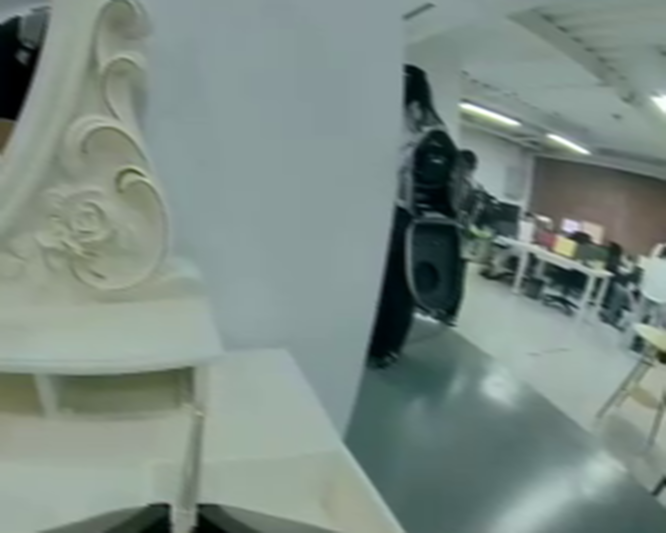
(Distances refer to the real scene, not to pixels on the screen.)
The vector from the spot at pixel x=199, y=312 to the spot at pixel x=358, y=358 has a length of 316 mm.
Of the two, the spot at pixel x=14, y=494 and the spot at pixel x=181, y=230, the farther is the spot at pixel x=181, y=230.
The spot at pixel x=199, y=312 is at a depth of 328 mm.
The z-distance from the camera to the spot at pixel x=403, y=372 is 2136 mm.
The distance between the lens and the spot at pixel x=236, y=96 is 383 mm.
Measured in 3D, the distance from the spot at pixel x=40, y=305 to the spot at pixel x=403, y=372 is 2099 mm.
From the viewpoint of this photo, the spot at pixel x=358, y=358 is 565 mm away.
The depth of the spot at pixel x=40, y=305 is 279 mm.
